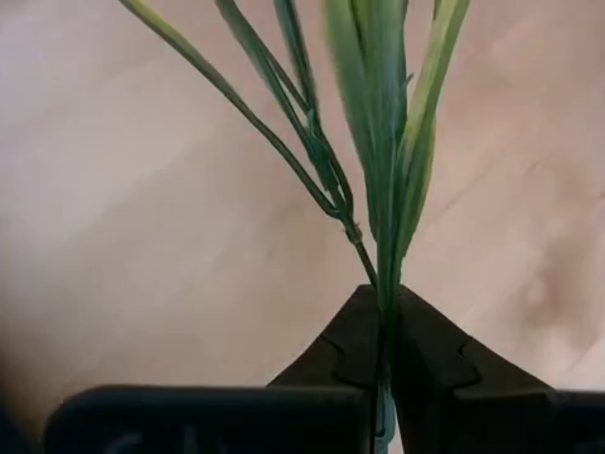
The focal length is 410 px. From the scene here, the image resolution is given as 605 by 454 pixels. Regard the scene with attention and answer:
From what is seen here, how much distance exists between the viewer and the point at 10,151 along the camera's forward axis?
17.0 cm

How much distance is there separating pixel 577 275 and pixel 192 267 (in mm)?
180

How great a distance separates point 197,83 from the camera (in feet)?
0.600

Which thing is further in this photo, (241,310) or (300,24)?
(300,24)

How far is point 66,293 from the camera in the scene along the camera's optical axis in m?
0.164

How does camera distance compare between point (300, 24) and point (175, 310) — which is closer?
point (175, 310)

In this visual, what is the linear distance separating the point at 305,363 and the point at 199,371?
0.115 meters

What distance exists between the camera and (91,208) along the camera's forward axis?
6.68 inches

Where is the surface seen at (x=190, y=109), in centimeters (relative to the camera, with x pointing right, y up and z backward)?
(-4.8, 5.1, -18.1)

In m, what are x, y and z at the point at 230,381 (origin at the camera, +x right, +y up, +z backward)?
(-0.029, -0.062, -0.165)

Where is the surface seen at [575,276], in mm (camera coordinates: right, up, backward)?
(132, -24, -188)

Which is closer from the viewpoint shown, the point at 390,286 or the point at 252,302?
the point at 390,286

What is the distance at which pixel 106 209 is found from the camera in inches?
6.71

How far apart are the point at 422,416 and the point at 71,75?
188mm

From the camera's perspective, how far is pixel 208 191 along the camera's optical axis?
17.6 cm

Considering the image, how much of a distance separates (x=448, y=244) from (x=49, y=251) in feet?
0.548

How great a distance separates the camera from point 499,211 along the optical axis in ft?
0.619

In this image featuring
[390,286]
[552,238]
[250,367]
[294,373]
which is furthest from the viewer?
[552,238]

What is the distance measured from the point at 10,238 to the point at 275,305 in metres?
0.106

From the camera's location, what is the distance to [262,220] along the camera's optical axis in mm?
176

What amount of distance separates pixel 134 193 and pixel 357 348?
13.5cm

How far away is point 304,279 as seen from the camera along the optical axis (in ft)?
0.572

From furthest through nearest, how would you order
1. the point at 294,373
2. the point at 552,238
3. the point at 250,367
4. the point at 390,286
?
the point at 552,238 > the point at 250,367 > the point at 390,286 > the point at 294,373
